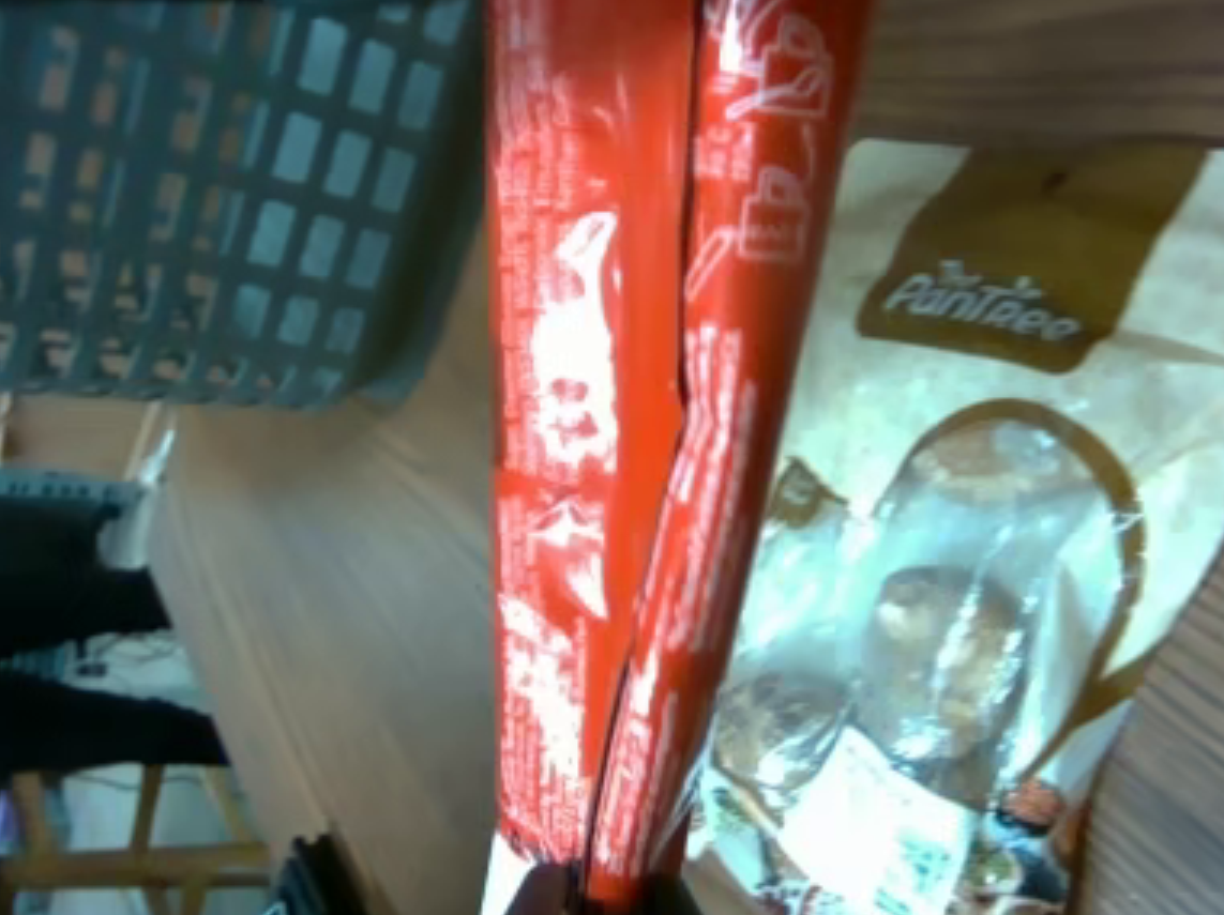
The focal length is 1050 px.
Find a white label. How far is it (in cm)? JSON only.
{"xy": [875, 836], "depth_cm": 26.0}
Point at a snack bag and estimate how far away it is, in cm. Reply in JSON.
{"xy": [1090, 303], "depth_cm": 24.2}
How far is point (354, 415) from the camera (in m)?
0.577
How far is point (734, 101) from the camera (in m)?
0.076
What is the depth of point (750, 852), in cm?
29.1
